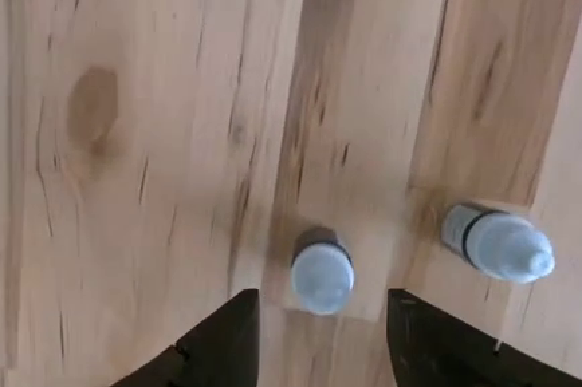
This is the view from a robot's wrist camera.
Q: With x increasing toward the image's left edge, which of the white cap located at <322, 268> or the bottle located at <486, 235> has the larger x?
A: the white cap
Q: If the image is turned a quarter turn counterclockwise, does the white cap located at <322, 268> end up lower or higher than the bottle located at <486, 235>?
A: lower
